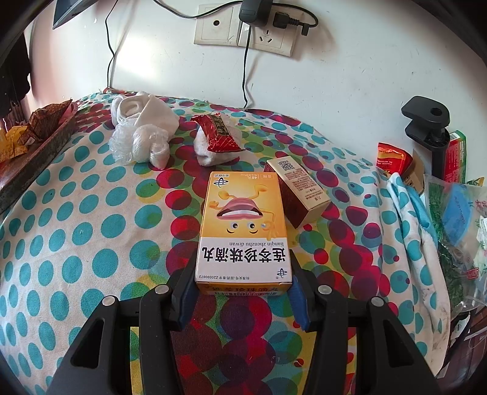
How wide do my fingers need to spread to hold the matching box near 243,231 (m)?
0.051

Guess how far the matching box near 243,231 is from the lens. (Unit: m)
0.108

